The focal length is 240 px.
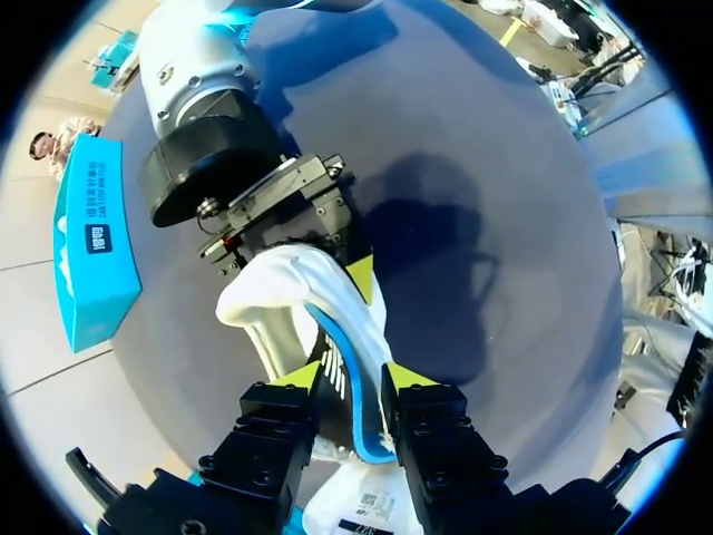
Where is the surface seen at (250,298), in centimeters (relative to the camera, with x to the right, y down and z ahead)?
(-4.9, 1.2, 10.3)

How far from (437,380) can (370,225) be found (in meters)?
0.17

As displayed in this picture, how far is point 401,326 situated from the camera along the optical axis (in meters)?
0.21

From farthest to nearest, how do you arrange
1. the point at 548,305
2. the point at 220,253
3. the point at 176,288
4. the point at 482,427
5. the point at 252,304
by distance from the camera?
1. the point at 176,288
2. the point at 482,427
3. the point at 548,305
4. the point at 220,253
5. the point at 252,304

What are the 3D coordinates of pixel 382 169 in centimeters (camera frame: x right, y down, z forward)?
(2.5, -9.2, 19.7)

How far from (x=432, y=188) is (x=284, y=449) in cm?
20.8

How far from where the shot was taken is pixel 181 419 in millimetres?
300

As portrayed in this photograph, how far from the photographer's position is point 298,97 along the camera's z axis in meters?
0.20

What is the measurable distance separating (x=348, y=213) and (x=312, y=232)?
74 mm

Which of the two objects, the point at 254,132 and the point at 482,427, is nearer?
the point at 254,132

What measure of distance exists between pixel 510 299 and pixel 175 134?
0.27 metres

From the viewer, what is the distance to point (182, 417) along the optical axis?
0.30 meters

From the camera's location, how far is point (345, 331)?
12.6 cm

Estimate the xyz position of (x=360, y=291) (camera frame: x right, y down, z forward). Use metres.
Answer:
(0.004, 0.012, 0.157)

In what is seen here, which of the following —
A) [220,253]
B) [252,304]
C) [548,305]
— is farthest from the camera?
[548,305]

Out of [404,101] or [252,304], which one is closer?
[252,304]

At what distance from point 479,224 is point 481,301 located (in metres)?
0.07

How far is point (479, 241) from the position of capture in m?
0.19

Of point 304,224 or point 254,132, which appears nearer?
point 254,132

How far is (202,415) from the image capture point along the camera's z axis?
0.28 meters

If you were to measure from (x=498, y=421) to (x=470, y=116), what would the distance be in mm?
342

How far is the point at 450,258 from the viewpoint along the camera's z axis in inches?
7.72

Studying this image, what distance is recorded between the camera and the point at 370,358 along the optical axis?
126mm
